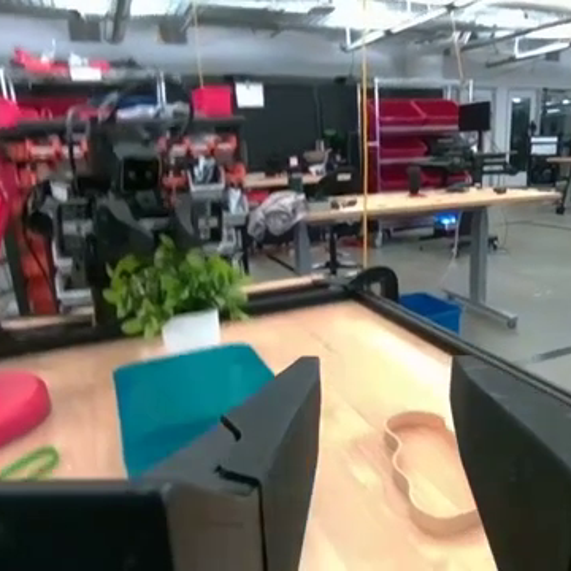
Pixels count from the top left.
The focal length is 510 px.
- As the gripper's camera sees it, which way, up or down, to aim at the teal-blue bin @ 181,389?
[A] down
[B] up
- A
- I need to center on the teal-blue bin @ 181,389. Shift left or right?
[A] right
[B] left
- B
- how far in front of the tool tip is the teal-blue bin @ 181,389, along the approach
[A] 150.0 centimetres
[B] 70.0 centimetres
[C] 15.3 centimetres
[D] 32.7 centimetres
- D
